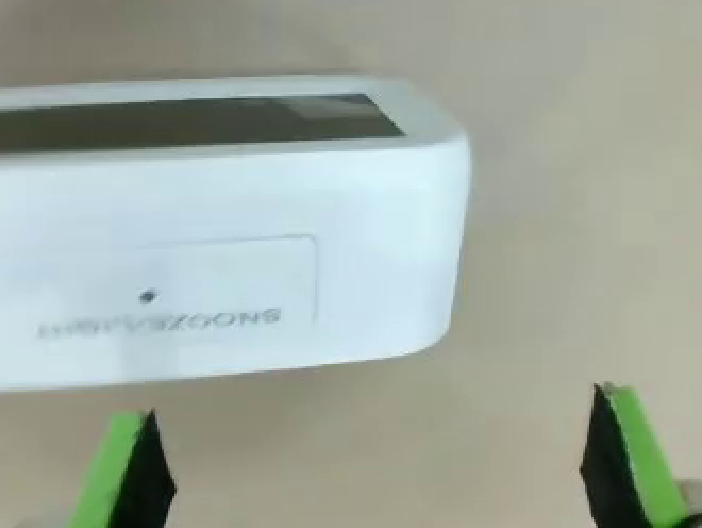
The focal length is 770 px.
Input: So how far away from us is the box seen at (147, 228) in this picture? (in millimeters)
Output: about 136 millimeters
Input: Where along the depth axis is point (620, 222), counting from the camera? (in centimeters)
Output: about 24.7 centimeters
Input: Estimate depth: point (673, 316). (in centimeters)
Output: about 27.0 centimeters
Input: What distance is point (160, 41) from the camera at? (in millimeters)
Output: about 191 millimeters
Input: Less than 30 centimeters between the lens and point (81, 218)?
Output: yes
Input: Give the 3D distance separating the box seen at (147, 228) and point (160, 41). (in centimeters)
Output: about 7.7 centimeters
